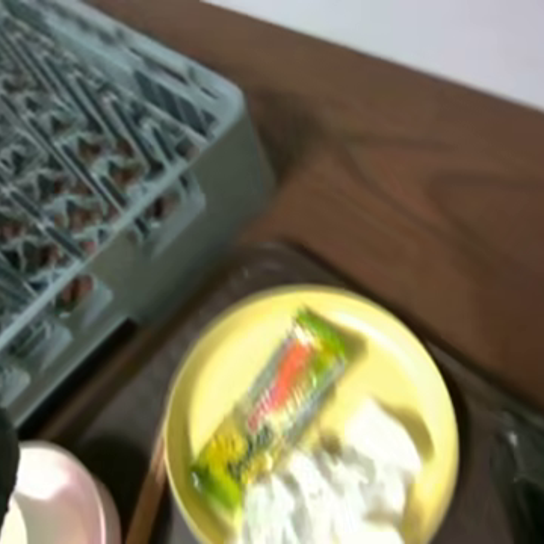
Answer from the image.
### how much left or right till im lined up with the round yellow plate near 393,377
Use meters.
Maybe 0.097 meters to the right.

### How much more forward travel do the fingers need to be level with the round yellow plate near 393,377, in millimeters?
Still 192 millimeters.

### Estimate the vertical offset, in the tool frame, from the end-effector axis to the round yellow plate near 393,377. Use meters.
Move 0.126 meters down.

